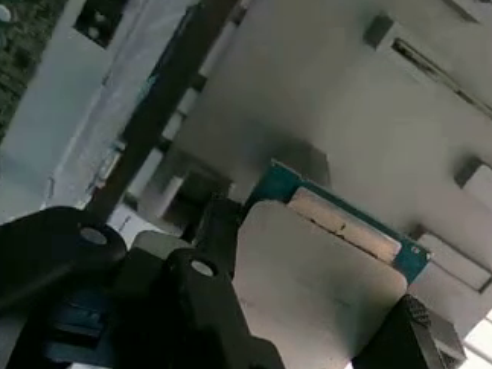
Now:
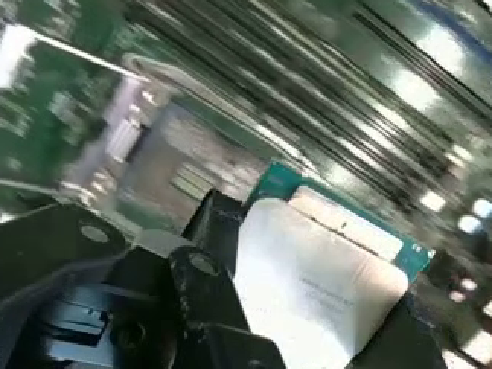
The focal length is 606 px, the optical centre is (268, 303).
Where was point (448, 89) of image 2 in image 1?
out of view
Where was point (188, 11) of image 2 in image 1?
out of view
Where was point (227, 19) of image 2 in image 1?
out of view
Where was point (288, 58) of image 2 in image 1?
out of view
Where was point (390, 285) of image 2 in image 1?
moved
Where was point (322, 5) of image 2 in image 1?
out of view
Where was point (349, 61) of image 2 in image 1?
out of view
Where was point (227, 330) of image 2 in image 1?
on the gripper
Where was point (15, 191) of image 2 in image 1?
out of view
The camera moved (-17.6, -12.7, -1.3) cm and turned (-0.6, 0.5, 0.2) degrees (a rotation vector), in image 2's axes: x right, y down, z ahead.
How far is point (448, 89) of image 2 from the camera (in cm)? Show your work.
Match in image 1: out of view, so can't triangulate
Estimated depth ≈ 25.4 cm
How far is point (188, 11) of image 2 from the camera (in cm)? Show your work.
Match in image 1: out of view, so can't triangulate
Estimated depth ≈ 23.8 cm
